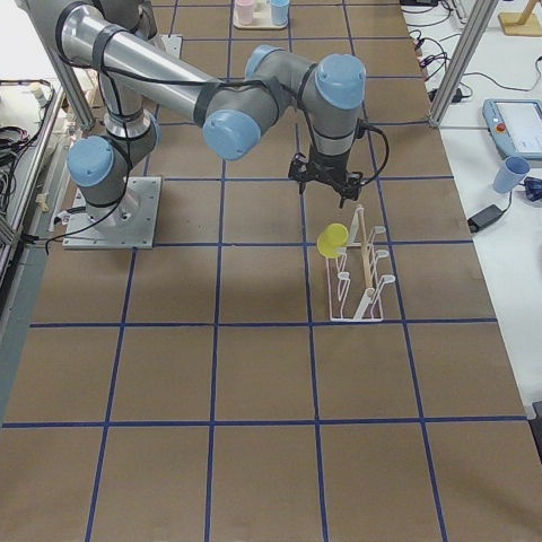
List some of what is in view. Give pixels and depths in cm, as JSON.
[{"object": "blue cup on desk", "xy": [512, 171], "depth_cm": 129.8}, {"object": "wooden stand on desk", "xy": [524, 24], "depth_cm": 179.5}, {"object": "aluminium frame post", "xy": [449, 88], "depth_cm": 127.3}, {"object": "black power adapter", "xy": [489, 213], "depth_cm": 129.6}]
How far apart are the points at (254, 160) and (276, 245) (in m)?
0.327
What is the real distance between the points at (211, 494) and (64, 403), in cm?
39.7
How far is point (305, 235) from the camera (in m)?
1.192
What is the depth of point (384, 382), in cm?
98.8
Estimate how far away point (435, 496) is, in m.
0.868
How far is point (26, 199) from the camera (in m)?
2.122
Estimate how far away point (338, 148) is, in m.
0.716
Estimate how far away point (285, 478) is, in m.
0.888
